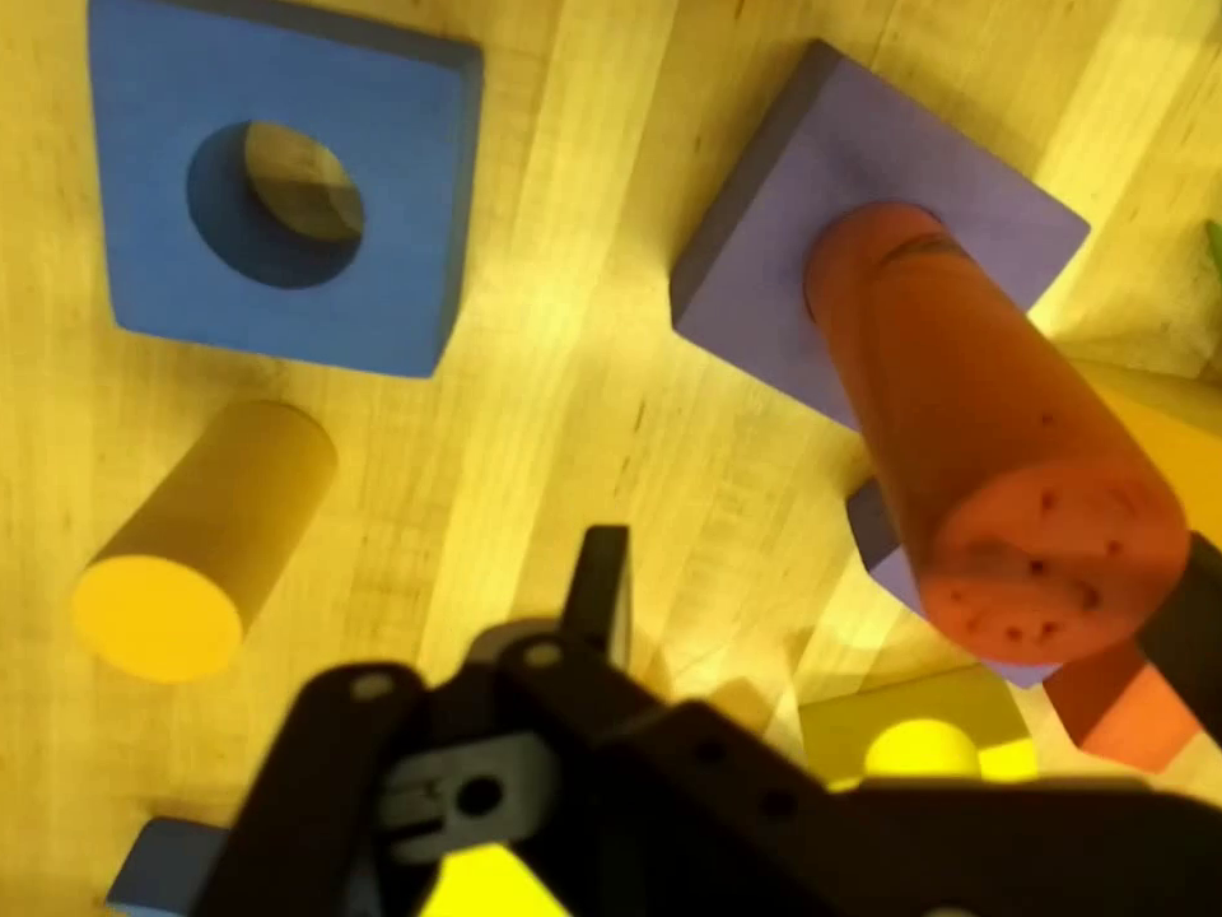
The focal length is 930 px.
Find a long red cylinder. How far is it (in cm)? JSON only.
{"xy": [1030, 501], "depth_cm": 12.0}
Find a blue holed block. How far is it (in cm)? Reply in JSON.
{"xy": [204, 65], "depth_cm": 19.2}
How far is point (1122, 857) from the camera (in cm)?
8.5
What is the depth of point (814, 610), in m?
0.327
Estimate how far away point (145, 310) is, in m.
0.217
